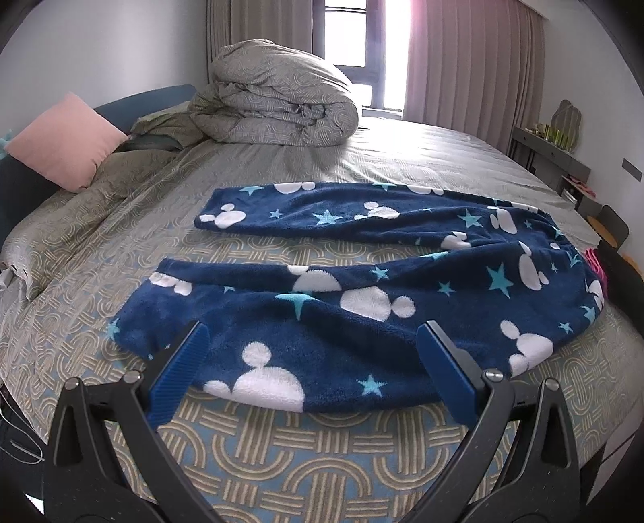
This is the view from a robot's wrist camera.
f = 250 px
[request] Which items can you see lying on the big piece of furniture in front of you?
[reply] Navy patterned pants, a pink pillow, and a bundled grey duvet.
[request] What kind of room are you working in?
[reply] A bedroom.
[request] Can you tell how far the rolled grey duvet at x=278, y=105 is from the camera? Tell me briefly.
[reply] About 75.8 cm.
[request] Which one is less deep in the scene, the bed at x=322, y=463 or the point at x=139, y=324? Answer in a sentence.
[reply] The bed at x=322, y=463 is closer to the camera.
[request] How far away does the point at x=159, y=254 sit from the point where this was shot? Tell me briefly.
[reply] About 38.7 cm from the camera.
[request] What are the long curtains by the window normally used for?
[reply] They are used to block light and give privacy.
